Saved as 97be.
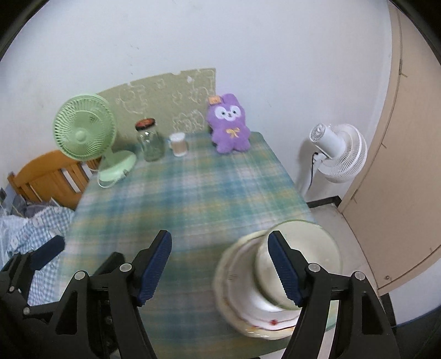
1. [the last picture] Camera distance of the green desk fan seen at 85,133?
0.342 m
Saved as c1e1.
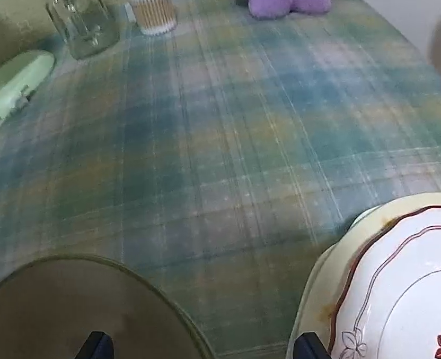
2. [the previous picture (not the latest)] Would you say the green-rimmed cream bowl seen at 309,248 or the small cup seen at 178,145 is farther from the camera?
the small cup
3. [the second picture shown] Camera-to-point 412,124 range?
0.274 m
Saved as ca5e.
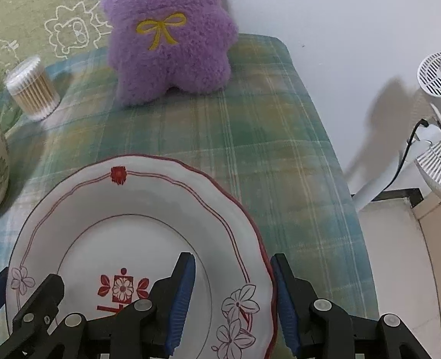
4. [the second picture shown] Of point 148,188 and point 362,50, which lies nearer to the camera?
point 148,188
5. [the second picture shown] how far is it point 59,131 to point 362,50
0.368 m
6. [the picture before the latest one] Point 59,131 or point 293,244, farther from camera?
point 59,131
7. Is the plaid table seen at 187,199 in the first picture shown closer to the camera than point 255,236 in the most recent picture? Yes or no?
no
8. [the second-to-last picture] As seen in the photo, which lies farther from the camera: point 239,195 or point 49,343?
point 239,195
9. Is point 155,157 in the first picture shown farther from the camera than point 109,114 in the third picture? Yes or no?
yes
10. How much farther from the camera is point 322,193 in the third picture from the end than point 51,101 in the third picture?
0.946 m
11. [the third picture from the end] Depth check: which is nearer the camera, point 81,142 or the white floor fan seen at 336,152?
point 81,142
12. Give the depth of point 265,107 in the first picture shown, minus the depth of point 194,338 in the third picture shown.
0.532 m
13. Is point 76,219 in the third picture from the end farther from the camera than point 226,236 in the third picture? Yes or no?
yes
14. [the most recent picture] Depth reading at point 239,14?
0.288 m
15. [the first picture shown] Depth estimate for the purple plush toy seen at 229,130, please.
0.548 m
